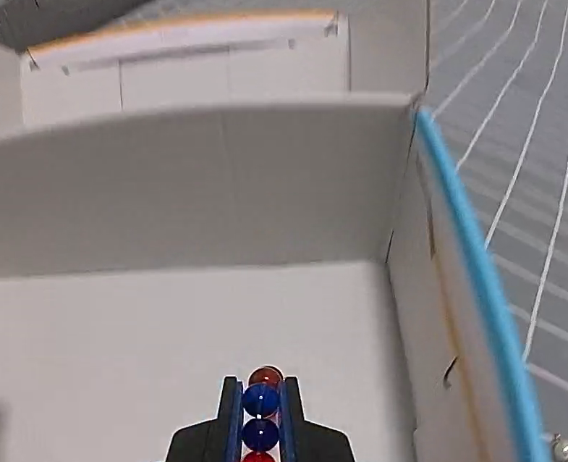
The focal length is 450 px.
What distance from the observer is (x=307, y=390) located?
0.745 feet

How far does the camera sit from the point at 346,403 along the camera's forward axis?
0.726 ft

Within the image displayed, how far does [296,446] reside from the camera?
8.2cm

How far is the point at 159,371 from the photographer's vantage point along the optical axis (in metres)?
0.237

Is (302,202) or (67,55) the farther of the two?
(67,55)

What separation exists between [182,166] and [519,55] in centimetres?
61.1

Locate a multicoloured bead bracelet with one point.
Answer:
(260, 426)

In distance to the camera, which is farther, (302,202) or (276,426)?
(302,202)

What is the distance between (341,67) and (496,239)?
22.0 centimetres

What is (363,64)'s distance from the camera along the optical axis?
35.2 centimetres

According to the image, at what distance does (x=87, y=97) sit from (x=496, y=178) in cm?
39.9

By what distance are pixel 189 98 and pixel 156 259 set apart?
0.204 meters

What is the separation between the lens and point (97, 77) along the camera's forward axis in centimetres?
40.7

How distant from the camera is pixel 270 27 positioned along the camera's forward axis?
0.406m

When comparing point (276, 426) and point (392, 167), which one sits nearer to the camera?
point (276, 426)

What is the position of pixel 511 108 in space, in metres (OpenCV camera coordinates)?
(0.267, -0.150, 0.466)

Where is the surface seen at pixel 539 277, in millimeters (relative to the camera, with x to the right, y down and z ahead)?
(183, 29, 281)

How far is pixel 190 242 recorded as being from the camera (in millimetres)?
266
